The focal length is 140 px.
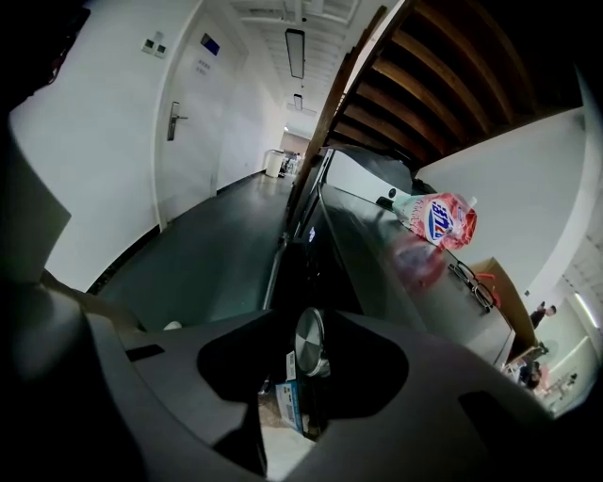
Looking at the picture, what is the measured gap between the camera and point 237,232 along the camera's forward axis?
1480 mm

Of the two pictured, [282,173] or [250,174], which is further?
[282,173]

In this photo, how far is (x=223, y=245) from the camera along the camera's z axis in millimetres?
1245

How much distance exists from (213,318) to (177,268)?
0.497 m

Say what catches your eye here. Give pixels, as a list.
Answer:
- label [292,400]
- silver dial [308,342]

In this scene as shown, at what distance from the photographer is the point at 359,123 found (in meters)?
1.192

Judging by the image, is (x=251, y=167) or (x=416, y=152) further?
(x=251, y=167)

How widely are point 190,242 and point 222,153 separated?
1.447 m

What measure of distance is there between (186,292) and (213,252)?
433mm

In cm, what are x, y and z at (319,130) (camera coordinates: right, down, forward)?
(20.8, -128.3, 140.7)

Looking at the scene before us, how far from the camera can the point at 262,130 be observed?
2.859 meters

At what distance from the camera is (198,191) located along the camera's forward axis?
1.524m

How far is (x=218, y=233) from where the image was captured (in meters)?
1.343

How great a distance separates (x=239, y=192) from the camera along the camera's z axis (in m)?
2.379

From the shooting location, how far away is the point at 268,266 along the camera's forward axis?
1236 mm

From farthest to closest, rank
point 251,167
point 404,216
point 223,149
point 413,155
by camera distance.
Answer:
point 251,167, point 223,149, point 413,155, point 404,216

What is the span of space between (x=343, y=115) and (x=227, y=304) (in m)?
1.950

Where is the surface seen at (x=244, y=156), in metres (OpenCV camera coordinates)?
(-1.171, -1.716, 2.549)
